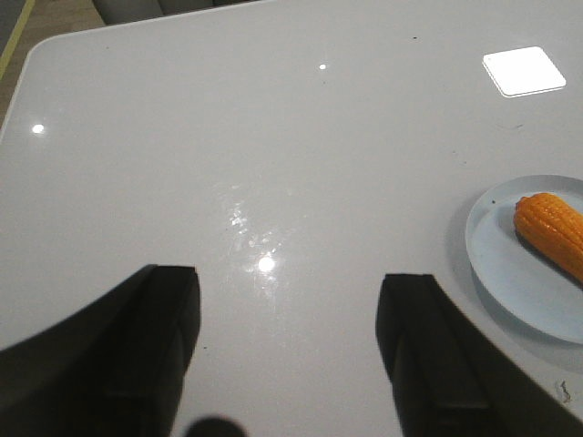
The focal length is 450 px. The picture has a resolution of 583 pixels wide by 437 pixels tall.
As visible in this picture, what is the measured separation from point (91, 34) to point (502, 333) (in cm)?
76.6

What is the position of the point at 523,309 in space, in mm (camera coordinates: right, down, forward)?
(214, 103, 417)

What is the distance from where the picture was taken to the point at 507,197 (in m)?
0.49

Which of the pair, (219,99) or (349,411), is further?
(219,99)

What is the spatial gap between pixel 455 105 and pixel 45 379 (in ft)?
1.96

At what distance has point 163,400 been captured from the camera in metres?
0.08

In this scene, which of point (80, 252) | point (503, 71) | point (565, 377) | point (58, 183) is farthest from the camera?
point (503, 71)

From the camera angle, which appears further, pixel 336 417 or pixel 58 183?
pixel 58 183

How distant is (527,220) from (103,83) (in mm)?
610

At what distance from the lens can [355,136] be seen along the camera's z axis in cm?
57.4

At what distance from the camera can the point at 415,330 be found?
90mm

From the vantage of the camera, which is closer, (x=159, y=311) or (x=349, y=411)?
(x=159, y=311)

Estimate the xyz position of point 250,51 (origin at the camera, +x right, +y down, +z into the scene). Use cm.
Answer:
(-6.6, -23.1, 70.5)

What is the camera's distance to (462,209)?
0.49 meters

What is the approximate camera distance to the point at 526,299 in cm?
42.3

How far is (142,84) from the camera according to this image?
68.0cm

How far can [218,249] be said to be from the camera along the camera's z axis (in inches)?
19.34

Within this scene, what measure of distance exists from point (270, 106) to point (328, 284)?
11.11 inches

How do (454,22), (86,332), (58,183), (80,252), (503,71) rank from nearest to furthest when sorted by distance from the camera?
(86,332)
(80,252)
(58,183)
(503,71)
(454,22)

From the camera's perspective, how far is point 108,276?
1.592ft

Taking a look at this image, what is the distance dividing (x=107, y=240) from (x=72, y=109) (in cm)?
25.6

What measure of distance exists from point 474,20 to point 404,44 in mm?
121

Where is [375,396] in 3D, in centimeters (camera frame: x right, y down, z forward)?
(7.2, 17.1, 38.8)
